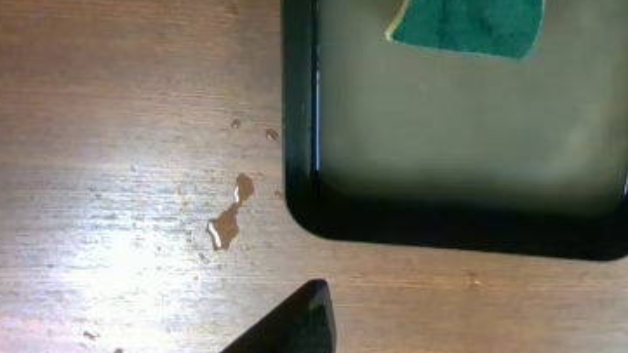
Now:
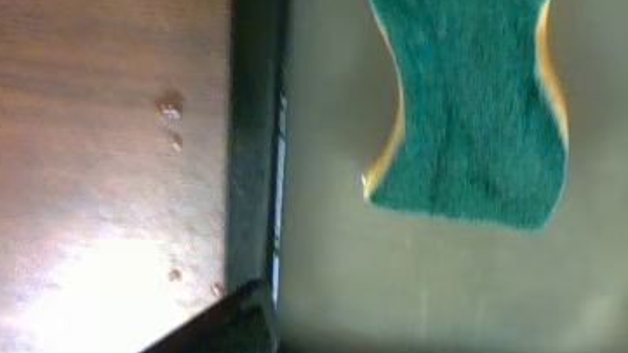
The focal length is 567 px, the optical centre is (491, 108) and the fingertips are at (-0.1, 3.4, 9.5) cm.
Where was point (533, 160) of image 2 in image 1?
[517, 0]
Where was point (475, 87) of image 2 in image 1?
out of view
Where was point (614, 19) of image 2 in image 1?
out of view
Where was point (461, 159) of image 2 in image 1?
[462, 3]
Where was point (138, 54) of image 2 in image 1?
out of view
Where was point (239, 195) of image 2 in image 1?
[290, 33]
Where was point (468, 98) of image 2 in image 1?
out of view
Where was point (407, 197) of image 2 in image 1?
[421, 34]
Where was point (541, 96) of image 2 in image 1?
out of view
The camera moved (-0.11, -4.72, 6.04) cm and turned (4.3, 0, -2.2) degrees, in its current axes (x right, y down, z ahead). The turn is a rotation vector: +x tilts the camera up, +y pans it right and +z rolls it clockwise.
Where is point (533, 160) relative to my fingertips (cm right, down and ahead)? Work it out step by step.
In image 1: (517, 0)
Lens distortion: small
With the camera's turn undone = (517, 0) rotated by (-4.3, 0, 2.2) degrees = (520, 45)
Shift in y = 45 - 160 = -115 px
Pixels from centre = 45 - 108 = -63 px
Depth = (focal length × move down - pixels from centre × move ahead) / shift = (567 × (-4.72) - (-63) × 6.04) / (-115) = (-2676.24 - (-380.52)) / (-115) = -2295.72 / (-115) = 20.0 cm
Right of the camera = (x - centre x) × depth / focal length = (533 - 491) × 20.0 / 567 = 1.5 cm
Down from the camera = (y - centre y) × depth / focal length = (160 - 108) × 20.0 / 567 = 1.8 cm
Offset = (right, down, depth) - fingertips = (1.5, 1.8, 20.0) - (-0.1, 3.4, 9.5) = (1.6, -1.6, 10.5) cm
If I closed now, would that point be between the fingertips? no
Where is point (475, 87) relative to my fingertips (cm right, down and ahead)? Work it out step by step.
In image 1: out of view, so can't triangulate
Depth ≈ 19.6 cm
Right of the camera = (x - centre x) × depth / focal length = (475 - 491) × 19.6 / 567 = -0.6 cm
Down from the camera = (y - centre y) × depth / focal length = (87 - 108) × 19.6 / 567 = -0.7 cm
Offset = (right, down, depth) - fingertips = (-0.6, -0.7, 19.6) - (-0.1, 3.4, 9.5) = (-0.5, -4.1, 10.1) cm
If I closed now, would that point be between the fingertips? no
